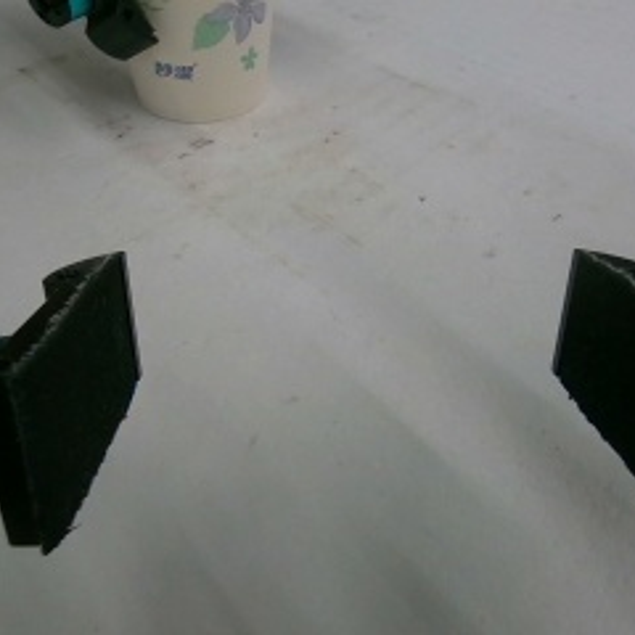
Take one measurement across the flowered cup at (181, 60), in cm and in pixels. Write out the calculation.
True span ~ 5.0 cm
Endpoints: (133, 60), (268, 60)
Span in pixels = 268 - 133 = 135 px
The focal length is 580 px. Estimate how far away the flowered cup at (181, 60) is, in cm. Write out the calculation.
Depth = focal length * true span / span in pixels = 580 * 5.0 / 135 = 21.5 cm
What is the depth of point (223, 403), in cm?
14.0
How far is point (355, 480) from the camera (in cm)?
12.7
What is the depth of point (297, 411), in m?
0.14
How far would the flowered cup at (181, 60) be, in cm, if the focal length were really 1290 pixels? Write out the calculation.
Depth = focal length * true span / span in pixels = 1290 * 5.0 / 135 = 47.8 cm
